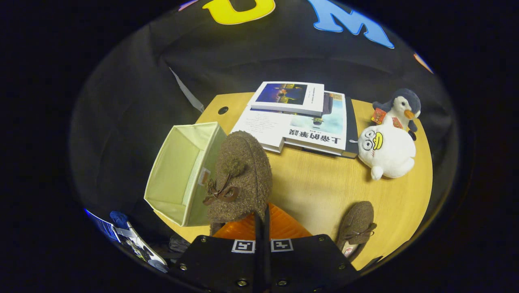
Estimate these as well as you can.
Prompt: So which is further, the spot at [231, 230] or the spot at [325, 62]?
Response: spot at [325, 62]

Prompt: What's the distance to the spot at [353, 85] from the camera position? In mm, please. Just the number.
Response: 403

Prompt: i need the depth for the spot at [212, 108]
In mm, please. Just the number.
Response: 638

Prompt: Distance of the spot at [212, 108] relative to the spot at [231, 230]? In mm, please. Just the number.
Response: 694

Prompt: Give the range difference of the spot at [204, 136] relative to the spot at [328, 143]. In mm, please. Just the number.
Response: 68

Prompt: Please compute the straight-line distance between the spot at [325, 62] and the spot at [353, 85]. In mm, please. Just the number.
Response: 164

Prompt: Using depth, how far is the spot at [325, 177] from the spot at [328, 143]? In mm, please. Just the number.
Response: 106

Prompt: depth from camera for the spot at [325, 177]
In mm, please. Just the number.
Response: 327

